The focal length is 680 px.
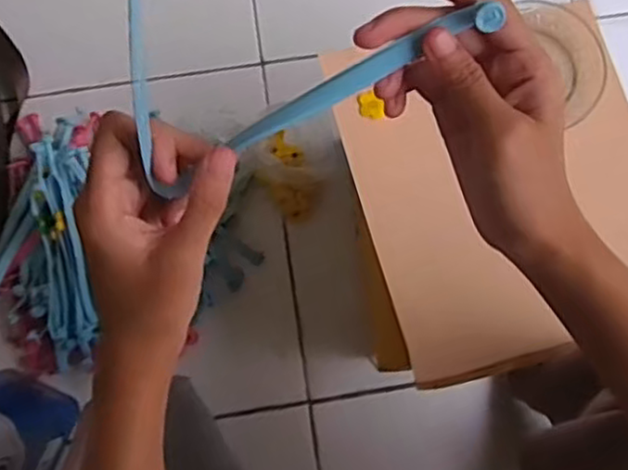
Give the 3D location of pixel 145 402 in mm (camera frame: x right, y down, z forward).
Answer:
(-76, 75, 329)

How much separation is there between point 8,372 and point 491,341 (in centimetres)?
54.3

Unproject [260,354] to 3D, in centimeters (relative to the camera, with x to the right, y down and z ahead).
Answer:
(-5.7, 12.8, 77.6)

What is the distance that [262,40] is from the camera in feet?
2.733

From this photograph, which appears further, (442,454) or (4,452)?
(442,454)

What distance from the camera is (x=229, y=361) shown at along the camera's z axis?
773 millimetres

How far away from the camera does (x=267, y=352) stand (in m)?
0.776

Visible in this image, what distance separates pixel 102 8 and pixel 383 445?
63.7 centimetres

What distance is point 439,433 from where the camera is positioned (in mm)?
742

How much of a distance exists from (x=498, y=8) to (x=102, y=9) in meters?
0.738

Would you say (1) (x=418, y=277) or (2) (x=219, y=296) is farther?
(2) (x=219, y=296)

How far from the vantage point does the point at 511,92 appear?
281 mm

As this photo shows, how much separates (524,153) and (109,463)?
22.8 centimetres

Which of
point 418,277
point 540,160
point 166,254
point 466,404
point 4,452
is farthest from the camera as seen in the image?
point 466,404

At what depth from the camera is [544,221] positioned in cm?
28.6

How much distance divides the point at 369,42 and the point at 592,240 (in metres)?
0.132

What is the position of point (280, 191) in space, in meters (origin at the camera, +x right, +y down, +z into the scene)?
(-0.036, -0.053, 0.790)

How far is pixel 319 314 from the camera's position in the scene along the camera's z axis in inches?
30.61

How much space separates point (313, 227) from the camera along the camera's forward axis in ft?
2.576

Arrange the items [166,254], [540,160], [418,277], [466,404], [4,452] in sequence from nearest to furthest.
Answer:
1. [540,160]
2. [166,254]
3. [418,277]
4. [4,452]
5. [466,404]

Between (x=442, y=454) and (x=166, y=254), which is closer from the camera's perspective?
(x=166, y=254)

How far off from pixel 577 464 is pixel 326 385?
390 millimetres

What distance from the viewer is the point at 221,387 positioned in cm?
76.7
